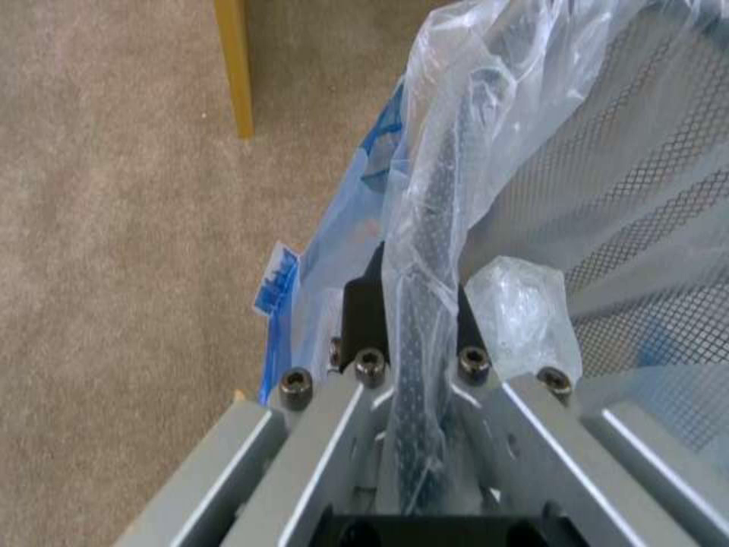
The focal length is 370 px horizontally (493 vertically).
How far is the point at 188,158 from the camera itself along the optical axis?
1.951ft

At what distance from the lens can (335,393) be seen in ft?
0.287

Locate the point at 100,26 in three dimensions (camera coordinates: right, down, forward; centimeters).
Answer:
(-48.6, -34.6, 67.8)

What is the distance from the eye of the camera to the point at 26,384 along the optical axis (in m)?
0.454

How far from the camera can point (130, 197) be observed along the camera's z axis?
1.838 feet

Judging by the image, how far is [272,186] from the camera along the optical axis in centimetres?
59.1

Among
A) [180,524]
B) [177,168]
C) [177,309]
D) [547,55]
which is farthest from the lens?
[177,168]

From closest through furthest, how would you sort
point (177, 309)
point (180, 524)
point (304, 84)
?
point (180, 524) → point (177, 309) → point (304, 84)

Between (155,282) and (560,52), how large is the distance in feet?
1.751

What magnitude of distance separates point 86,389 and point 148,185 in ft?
0.786

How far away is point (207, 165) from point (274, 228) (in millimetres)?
143

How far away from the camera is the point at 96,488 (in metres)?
0.424

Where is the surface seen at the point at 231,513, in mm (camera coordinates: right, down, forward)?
(-25, 34, 70)

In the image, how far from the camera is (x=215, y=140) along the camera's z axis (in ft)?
2.007

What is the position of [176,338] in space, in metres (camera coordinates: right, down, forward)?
(-0.250, 0.063, 0.493)

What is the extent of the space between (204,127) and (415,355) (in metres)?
0.626

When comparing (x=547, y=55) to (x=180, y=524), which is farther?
(x=547, y=55)

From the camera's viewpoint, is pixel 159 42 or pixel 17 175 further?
pixel 159 42

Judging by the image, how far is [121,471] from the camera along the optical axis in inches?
17.04

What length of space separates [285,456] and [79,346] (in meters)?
0.539

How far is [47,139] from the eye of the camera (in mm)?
582

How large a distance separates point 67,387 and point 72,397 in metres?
0.013

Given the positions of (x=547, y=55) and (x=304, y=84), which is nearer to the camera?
(x=547, y=55)
